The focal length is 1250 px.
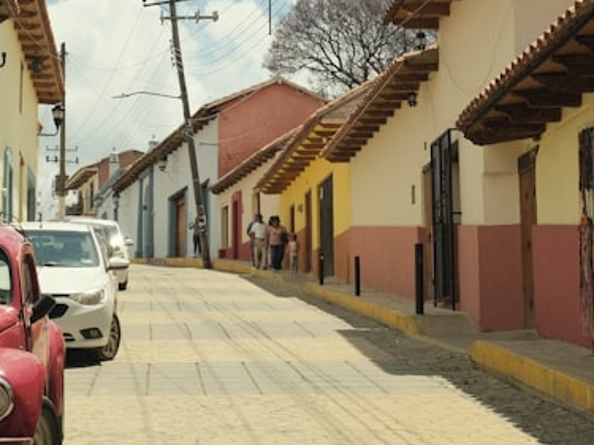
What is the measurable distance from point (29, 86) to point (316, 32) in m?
16.3

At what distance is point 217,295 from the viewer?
25838mm

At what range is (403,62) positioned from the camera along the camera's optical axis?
19.5m

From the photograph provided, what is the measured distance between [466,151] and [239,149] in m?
33.0

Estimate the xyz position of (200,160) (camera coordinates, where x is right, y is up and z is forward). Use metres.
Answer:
(-4.13, 2.65, 53.07)

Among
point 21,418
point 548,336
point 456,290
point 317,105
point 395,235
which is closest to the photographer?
point 21,418

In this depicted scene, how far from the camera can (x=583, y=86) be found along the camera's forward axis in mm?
13079

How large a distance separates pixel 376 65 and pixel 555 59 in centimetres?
3293

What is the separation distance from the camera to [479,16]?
17329 mm

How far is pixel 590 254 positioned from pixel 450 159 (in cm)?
553

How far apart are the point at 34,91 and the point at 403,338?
1875 cm

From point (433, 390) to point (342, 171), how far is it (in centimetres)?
1939

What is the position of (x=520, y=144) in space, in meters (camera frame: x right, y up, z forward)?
(2.98, 1.05, 16.73)

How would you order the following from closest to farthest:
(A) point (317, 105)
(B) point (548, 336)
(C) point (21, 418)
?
(C) point (21, 418), (B) point (548, 336), (A) point (317, 105)

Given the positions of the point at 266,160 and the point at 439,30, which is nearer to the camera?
the point at 439,30

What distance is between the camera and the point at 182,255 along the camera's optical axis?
2235 inches

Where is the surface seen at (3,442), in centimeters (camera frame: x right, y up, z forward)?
(-136, -102, 584)

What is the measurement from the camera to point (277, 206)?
4319 cm

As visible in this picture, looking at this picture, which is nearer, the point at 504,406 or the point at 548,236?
the point at 504,406

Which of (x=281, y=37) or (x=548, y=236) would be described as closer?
(x=548, y=236)

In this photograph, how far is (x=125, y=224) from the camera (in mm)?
72942

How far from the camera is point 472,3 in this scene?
1773cm

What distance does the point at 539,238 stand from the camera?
1522 cm
